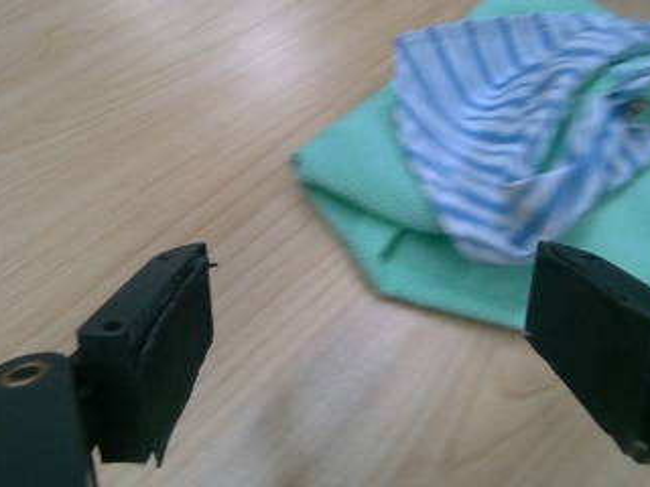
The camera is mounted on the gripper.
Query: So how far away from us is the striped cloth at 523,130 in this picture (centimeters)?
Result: 17.2 centimeters.
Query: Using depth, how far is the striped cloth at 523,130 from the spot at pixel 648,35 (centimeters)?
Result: 7.0 centimeters.
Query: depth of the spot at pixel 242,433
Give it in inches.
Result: 5.2 inches.
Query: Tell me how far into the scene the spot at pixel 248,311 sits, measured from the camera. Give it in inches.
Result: 6.1 inches.
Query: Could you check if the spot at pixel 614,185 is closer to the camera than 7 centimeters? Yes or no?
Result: No.
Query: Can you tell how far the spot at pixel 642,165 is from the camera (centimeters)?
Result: 17.3 centimeters.
